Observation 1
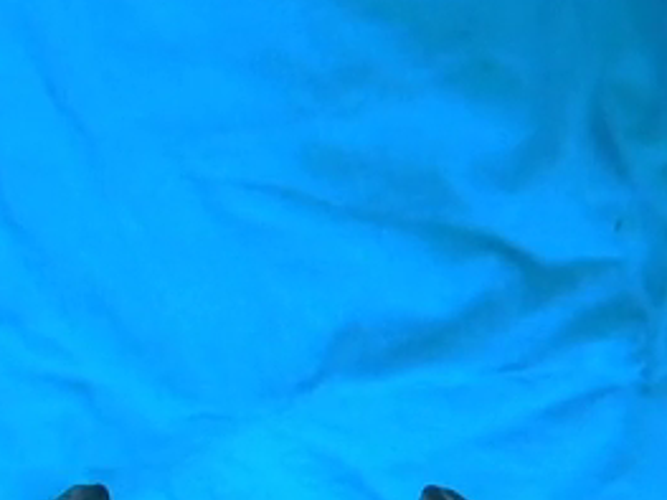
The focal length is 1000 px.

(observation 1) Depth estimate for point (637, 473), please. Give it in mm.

Around 254 mm

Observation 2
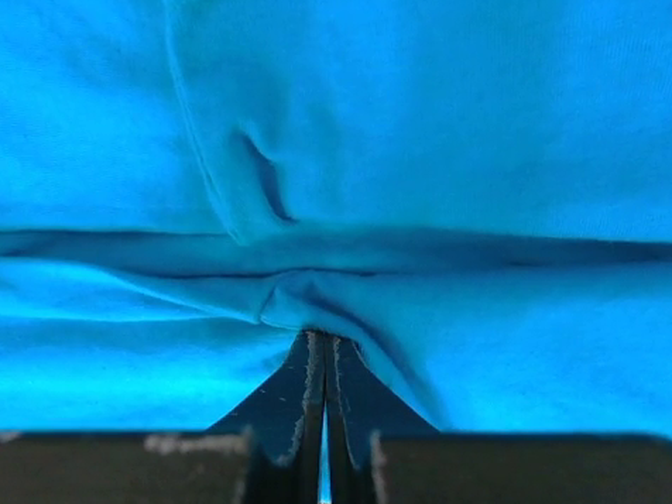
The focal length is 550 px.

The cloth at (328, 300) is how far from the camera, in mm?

Around 145 mm

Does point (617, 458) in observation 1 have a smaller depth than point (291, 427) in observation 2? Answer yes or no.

No

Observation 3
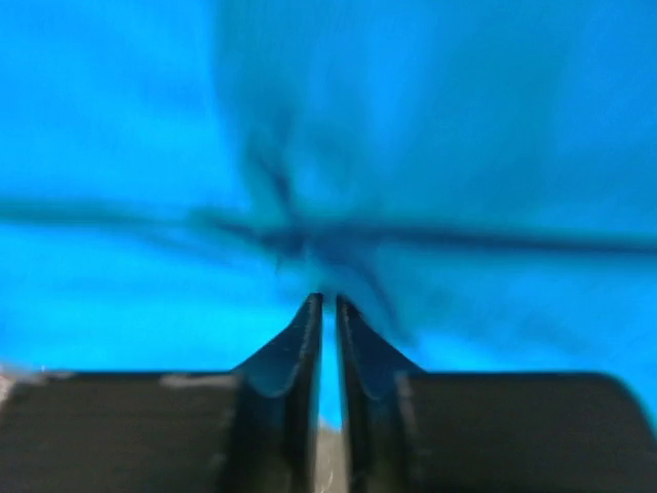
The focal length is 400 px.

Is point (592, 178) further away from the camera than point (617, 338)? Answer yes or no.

No

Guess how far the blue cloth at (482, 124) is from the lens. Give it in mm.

Around 105 mm

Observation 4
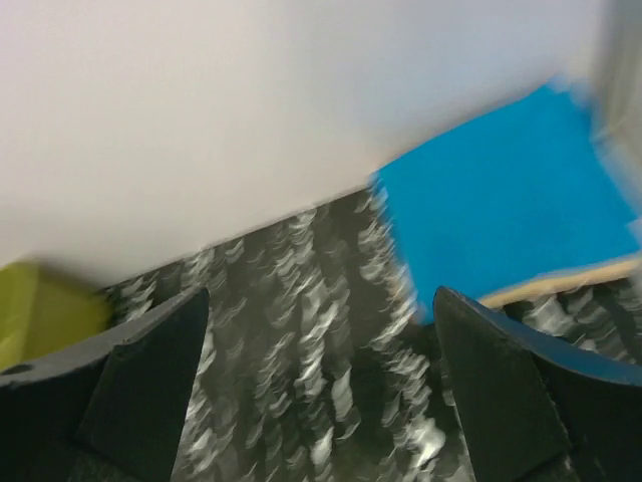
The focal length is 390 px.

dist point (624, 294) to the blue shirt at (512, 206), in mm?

Around 142 mm

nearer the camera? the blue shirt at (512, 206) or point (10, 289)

The blue shirt at (512, 206)

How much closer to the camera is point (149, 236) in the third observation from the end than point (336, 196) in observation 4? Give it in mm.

458 mm

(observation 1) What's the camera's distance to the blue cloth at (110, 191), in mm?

Around 262 mm

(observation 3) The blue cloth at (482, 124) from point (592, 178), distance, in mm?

Around 33 mm

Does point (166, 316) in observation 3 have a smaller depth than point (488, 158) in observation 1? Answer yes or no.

Yes

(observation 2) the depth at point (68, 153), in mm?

Around 136 mm

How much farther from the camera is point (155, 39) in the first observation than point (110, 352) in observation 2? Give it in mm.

77 mm

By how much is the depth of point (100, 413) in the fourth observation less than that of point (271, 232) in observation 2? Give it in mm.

61 mm

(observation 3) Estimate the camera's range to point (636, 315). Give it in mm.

Around 128 mm

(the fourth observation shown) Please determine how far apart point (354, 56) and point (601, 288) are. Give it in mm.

Around 355 mm

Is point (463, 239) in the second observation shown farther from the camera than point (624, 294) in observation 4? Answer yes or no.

No

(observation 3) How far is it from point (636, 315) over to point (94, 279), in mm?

Around 213 mm

